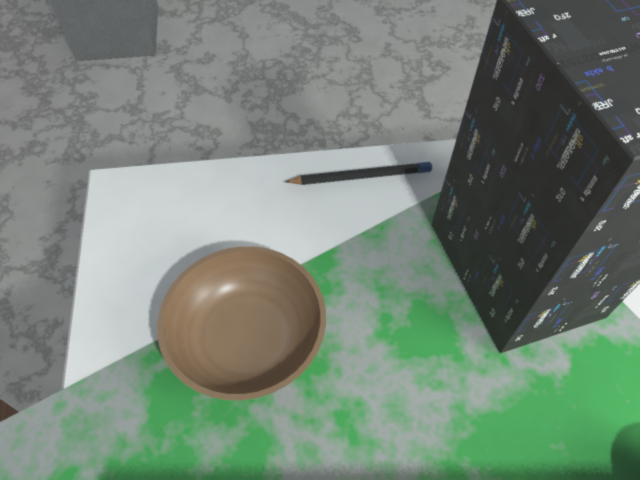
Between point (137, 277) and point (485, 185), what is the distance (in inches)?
7.99

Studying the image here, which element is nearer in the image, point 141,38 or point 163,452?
point 163,452

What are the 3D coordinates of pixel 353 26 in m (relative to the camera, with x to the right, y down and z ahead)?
(0.085, -0.540, 1.484)

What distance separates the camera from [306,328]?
0.31m

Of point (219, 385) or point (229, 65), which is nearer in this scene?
point (219, 385)

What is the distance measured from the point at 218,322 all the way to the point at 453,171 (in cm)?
15.2

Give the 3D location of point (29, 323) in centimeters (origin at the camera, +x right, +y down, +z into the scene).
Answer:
(-51.3, 14.7, 103.5)

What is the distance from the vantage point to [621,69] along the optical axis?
0.21 meters

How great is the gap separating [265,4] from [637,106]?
1472mm

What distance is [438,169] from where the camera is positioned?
39.0cm

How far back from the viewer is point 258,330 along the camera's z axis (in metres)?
0.32

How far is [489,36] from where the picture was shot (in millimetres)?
244

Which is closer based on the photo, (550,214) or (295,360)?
(550,214)

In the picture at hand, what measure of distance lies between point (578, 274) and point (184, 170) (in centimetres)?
25.0

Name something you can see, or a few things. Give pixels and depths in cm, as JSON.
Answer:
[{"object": "bowl", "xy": [241, 323], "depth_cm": 32.4}]

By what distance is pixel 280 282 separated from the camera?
1.081 ft

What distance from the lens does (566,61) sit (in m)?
0.21

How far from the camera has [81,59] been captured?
1400 millimetres
